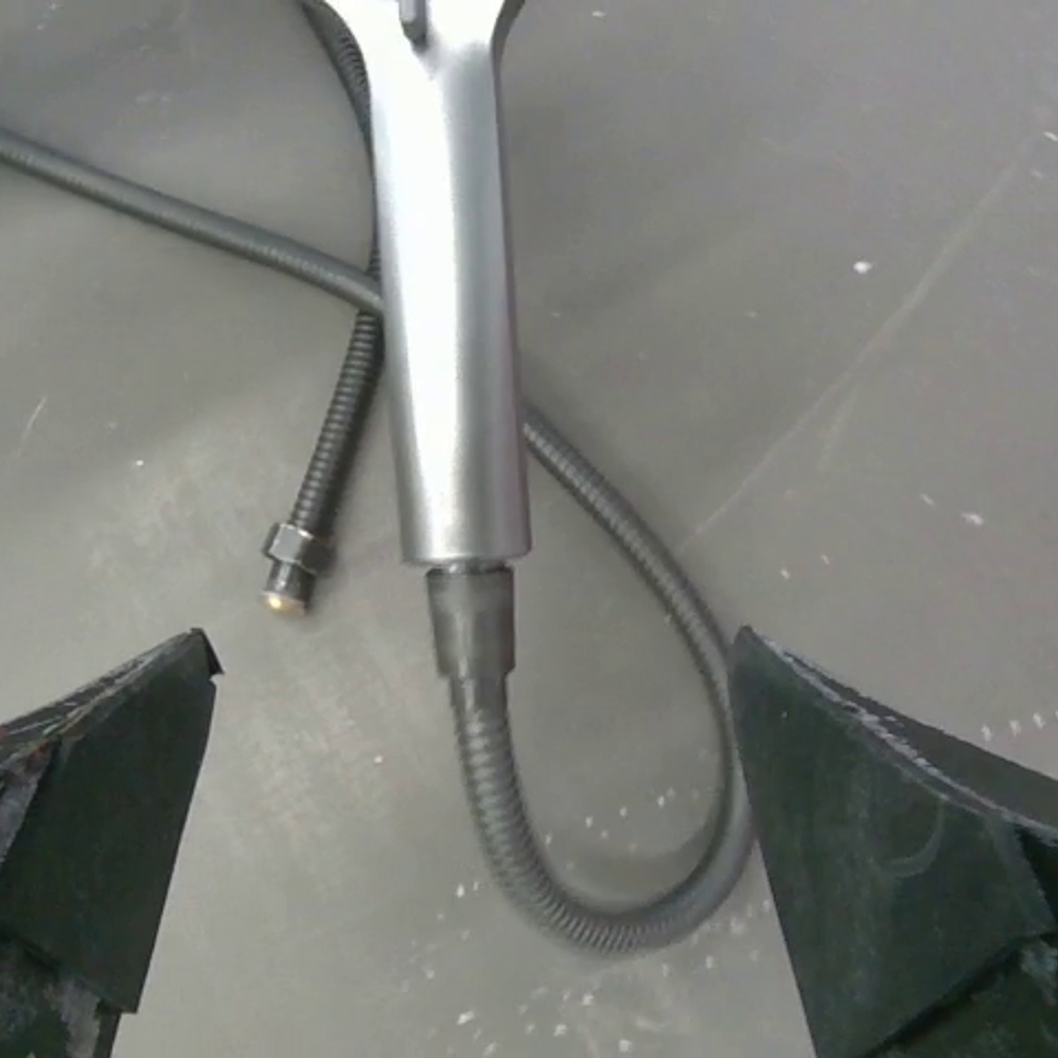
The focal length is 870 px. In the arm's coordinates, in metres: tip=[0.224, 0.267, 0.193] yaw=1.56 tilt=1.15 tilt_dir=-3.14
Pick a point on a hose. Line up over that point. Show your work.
Hose: pixel (611, 931)
Where the gripper would land: (481, 689)
Gap right in the image ≈ 0.044 m
Gap up in the image ≈ -0.073 m
Image right, in the arm's axes = (cos(yaw), sin(yaw)) = (cos(1.56), sin(1.56)) = (0.011, 1.000)
Image up, in the arm's axes = (-sin(yaw), cos(yaw)) = (-1.000, 0.011)
Move = gap right × image right + gap up × image up = 0.044 × (0.011, 1.000) + (-0.073) × (-1.000, 0.011) = (0.073, 0.043) m
Target = tip + move = (0.224, 0.267) + (0.073, 0.043) = (0.297, 0.310) m
Distance to move = √(0.073² + 0.043²) = 0.085 m
Lined up before the move (within 0.02 m)? 0.085 ≥ 0.02, so no
